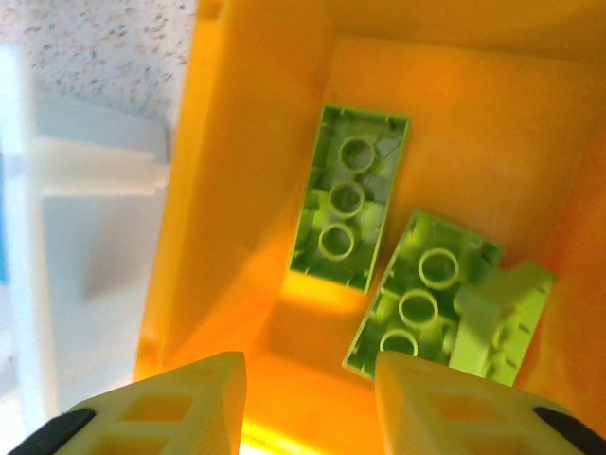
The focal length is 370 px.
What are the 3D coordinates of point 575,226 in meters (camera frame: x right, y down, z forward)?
(0.086, -0.002, 0.116)

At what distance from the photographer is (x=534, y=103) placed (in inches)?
5.11

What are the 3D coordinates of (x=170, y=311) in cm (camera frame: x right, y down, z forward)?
(-3.5, 2.1, 9.7)

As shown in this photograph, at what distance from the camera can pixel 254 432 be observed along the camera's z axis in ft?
0.433

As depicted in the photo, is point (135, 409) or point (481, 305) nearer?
point (135, 409)

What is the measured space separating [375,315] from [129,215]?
0.114m

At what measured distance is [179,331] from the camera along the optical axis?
101 mm

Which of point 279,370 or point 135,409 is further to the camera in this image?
point 279,370

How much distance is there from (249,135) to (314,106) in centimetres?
5.0

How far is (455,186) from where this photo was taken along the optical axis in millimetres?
141

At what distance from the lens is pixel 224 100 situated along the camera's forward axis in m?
0.091

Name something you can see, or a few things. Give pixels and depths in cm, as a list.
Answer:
- yellow-orange rectangular plastic bin (228,190): 10.4 cm

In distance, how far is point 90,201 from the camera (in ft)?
0.439

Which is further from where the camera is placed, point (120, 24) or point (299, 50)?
point (120, 24)

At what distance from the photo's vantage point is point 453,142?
0.140m

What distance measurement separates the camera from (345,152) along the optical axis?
0.438ft

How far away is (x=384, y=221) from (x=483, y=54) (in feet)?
0.231

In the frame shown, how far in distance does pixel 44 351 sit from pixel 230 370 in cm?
7.6
